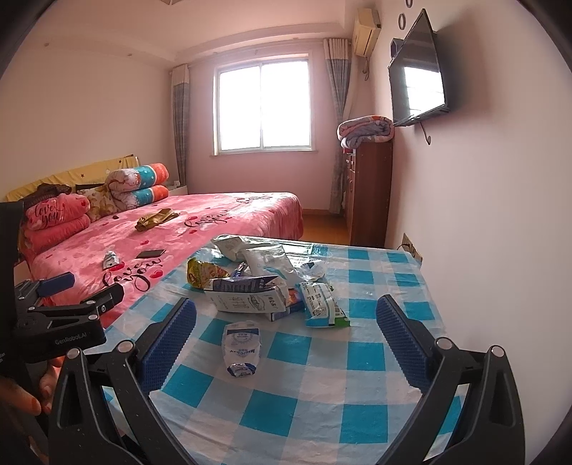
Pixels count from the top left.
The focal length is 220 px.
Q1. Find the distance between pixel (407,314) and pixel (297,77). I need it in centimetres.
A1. 305.5cm.

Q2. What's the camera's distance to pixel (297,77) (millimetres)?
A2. 2379mm.

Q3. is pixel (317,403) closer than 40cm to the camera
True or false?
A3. True.

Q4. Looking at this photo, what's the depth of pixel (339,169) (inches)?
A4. 102.4in.

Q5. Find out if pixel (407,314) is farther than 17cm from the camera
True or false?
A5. True.

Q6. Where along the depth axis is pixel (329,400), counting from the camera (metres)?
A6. 0.211m.

